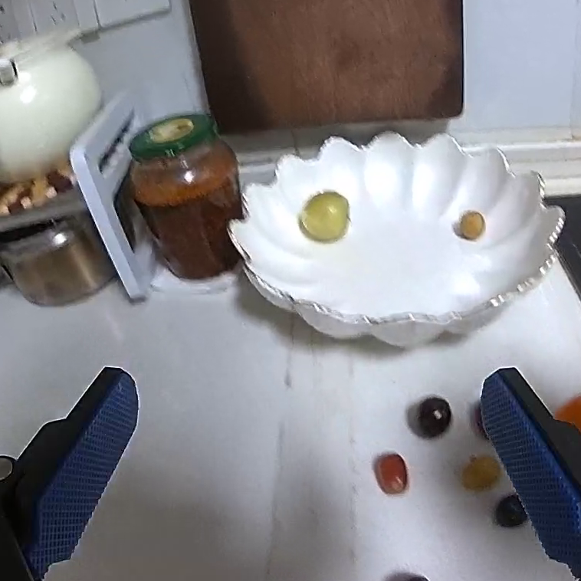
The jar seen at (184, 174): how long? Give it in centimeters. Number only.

15.6

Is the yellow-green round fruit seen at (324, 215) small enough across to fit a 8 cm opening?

yes

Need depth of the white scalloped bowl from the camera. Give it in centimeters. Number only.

40.5

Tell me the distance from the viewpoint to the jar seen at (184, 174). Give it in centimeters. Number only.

38.9

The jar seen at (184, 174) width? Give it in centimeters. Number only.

9.2

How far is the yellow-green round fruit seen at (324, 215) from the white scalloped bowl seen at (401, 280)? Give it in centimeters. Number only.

9.5

